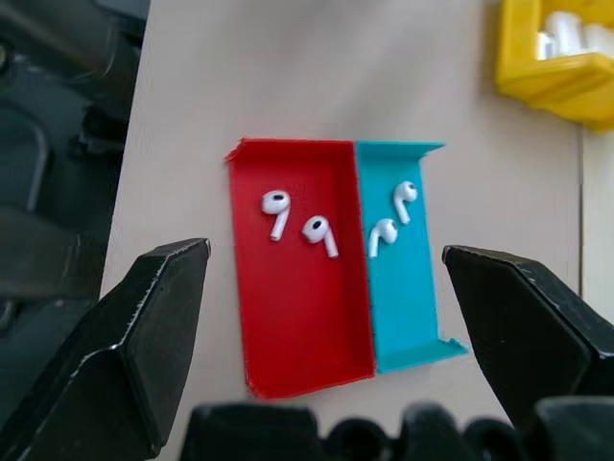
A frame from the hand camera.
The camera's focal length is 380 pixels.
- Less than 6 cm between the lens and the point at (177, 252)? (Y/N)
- N
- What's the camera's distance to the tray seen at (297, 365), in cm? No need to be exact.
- 24 cm
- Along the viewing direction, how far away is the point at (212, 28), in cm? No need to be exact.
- 25 cm
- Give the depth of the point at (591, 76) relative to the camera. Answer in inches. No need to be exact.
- 11 in
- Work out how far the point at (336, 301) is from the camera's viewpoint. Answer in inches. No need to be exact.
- 10 in
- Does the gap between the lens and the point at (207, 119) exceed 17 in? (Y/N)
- N
